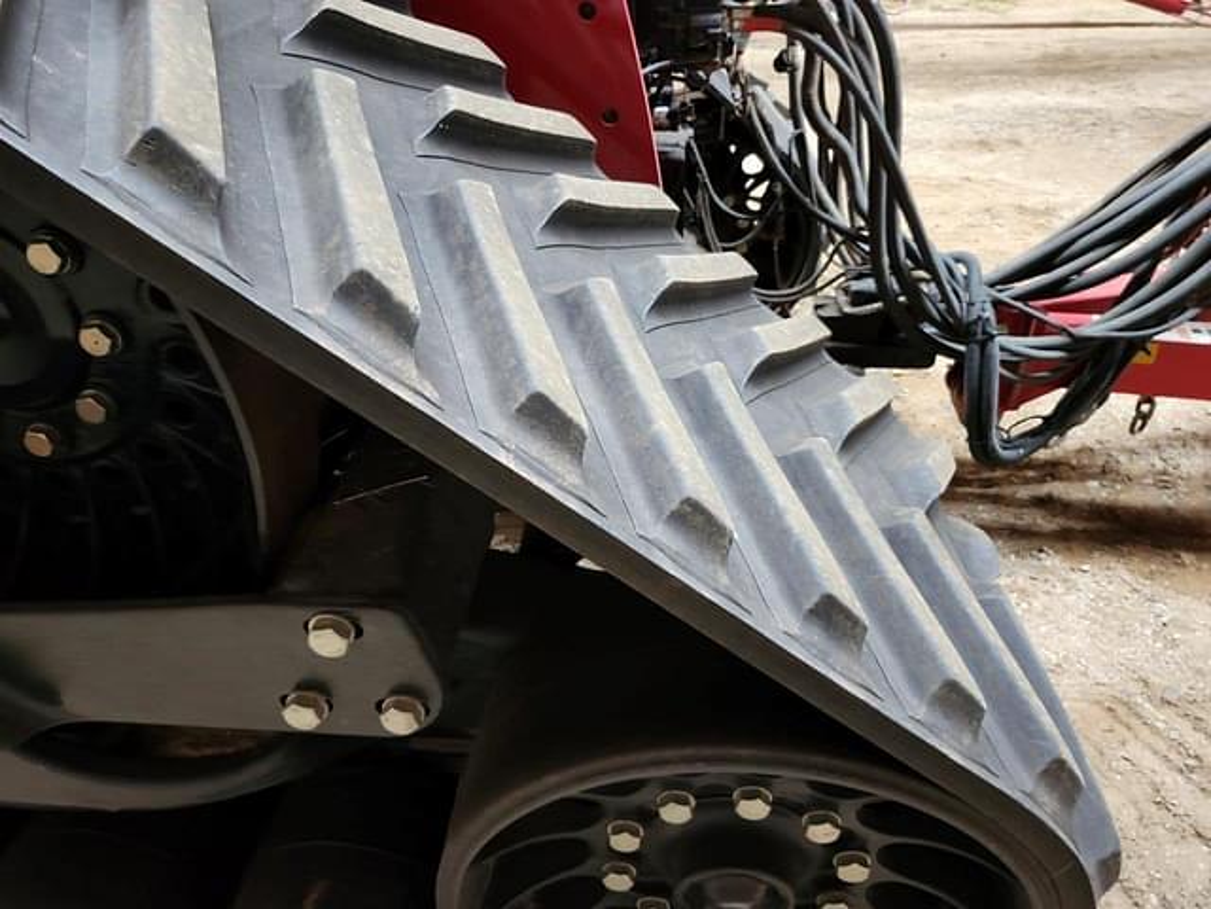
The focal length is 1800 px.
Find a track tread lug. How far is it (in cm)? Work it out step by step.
Location: (345, 226)
Edge pixels: (303, 78), (390, 374)
Apparent size = sqrt((390 - 303)^2 + (374 - 78)^2) = 309 px
Physical size ≈ 24.0 cm
Depth = focal length * physical size / apparent size = 1800 * 24.0 / 309 = 139.8 cm
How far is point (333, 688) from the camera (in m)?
1.683
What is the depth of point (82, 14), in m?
1.423
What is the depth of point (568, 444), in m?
1.419
